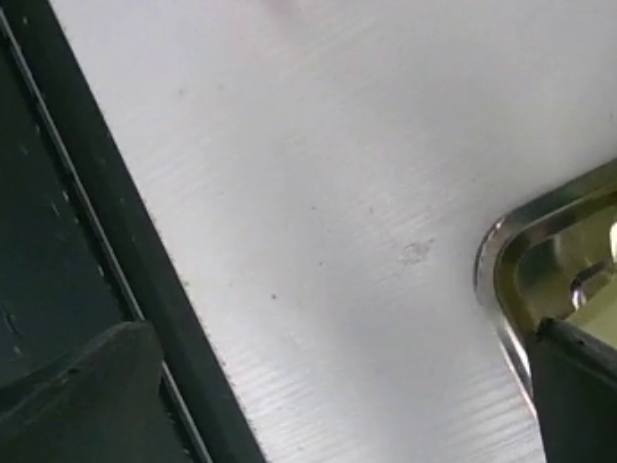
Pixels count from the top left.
<question>Give the 3D distance separating point (283, 281) and point (449, 303). Give it in cm. A rough figure will do.</question>
<answer>8 cm</answer>
<question>How far is point (283, 281) from where the picture was taken in cm? A rough figure will do.</question>
<answer>35 cm</answer>
<question>what is the distance from camera to point (378, 283) minus the distance to point (34, 378)
Give it in cm. A rough figure will do.</question>
<answer>23 cm</answer>
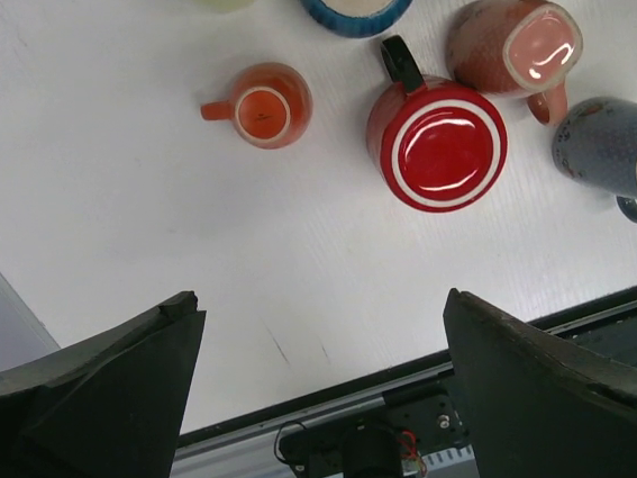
<question>Give the 3D distance separating point (606, 203) and point (338, 80). Give it in cm. A rough figure will do.</question>
<answer>25 cm</answer>
<question>How far is point (592, 199) from where the picture was taken in cm? A rough figure will do.</question>
<answer>38 cm</answer>
